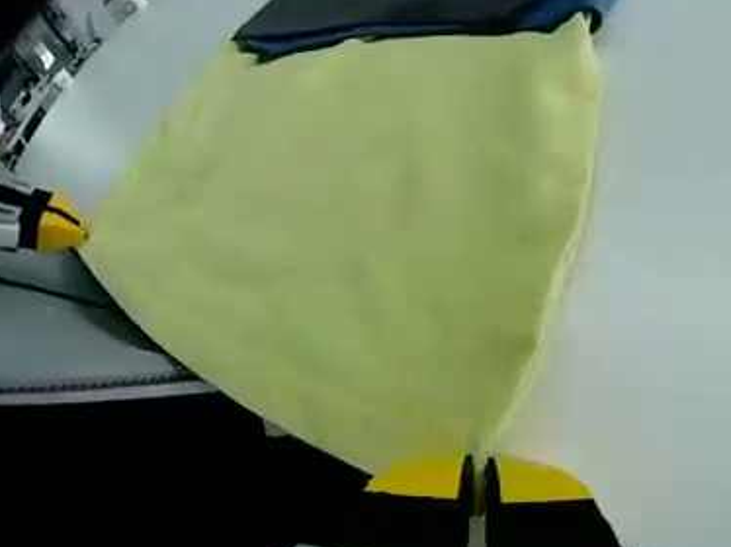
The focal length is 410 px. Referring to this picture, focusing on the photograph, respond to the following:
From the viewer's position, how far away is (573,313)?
119 mm

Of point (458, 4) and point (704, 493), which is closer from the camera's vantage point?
point (704, 493)

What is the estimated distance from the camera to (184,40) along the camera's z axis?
0.483 meters

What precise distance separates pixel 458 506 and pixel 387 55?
233mm

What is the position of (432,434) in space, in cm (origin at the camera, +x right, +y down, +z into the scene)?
(1.9, 5.0, 11.9)

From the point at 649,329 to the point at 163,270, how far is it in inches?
9.32

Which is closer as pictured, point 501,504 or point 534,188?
point 501,504

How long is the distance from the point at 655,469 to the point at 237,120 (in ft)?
0.960

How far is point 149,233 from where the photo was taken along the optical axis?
245mm

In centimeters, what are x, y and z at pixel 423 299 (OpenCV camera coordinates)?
(2.0, 0.9, 14.0)

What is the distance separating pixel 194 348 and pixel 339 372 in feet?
0.270

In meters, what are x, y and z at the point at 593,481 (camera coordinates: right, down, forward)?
(0.062, 0.063, 0.096)

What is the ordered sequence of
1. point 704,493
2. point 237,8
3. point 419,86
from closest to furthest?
point 704,493 → point 419,86 → point 237,8

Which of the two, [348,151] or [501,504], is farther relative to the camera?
[348,151]

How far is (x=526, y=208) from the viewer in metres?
0.135

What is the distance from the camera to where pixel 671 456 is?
0.087m

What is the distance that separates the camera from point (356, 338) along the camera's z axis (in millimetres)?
146

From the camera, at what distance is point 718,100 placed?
0.403 ft

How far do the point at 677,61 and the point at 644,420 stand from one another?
175mm

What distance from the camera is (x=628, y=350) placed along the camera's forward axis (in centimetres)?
10.7

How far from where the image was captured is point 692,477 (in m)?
0.081

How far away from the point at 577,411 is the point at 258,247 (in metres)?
0.150

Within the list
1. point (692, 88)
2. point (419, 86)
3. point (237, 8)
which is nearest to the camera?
point (692, 88)
